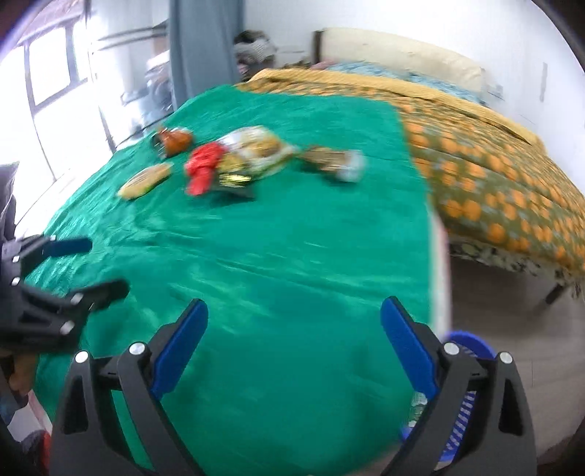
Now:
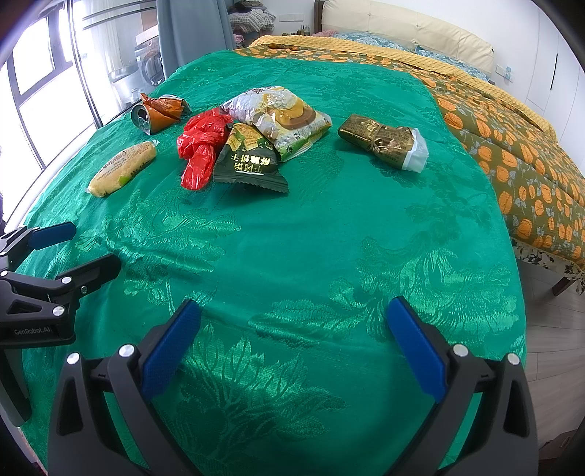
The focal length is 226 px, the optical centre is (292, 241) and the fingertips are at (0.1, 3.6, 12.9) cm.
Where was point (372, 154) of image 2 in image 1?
[323, 172]
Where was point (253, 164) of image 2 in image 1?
[236, 180]
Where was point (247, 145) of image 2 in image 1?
[232, 168]
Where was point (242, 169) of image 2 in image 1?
[228, 183]
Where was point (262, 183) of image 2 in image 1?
[241, 192]
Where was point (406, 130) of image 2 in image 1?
[345, 153]
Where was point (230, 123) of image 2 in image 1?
[223, 153]
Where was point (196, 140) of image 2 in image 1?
[199, 164]
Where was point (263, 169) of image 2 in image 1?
[243, 184]
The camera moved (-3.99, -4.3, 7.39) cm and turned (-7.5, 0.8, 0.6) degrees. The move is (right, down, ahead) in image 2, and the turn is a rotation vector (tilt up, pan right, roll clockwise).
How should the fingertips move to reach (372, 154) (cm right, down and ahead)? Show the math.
Same point in image 1: (323, 172)
Lens distortion: too large to triangulate
Estimated depth ≈ 19.0 cm
Right of the camera ≈ 7.5 cm
Down from the camera ≈ -8.2 cm
From the fingertips = (right, down, depth) - fingertips = (7.5, -8.2, 19.0) - (0.1, 3.6, 12.9) = (7.4, -11.8, 6.1) cm
Between the fingers? no
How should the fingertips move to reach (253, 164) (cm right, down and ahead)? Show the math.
Same point in image 1: (236, 180)
Lens distortion: too large to triangulate
Estimated depth ≈ 15.9 cm
Right of the camera ≈ -2.9 cm
Down from the camera ≈ -5.7 cm
From the fingertips = (right, down, depth) - fingertips = (-2.9, -5.7, 15.9) - (0.1, 3.6, 12.9) = (-3.0, -9.3, 3.0) cm
Between the fingers? no
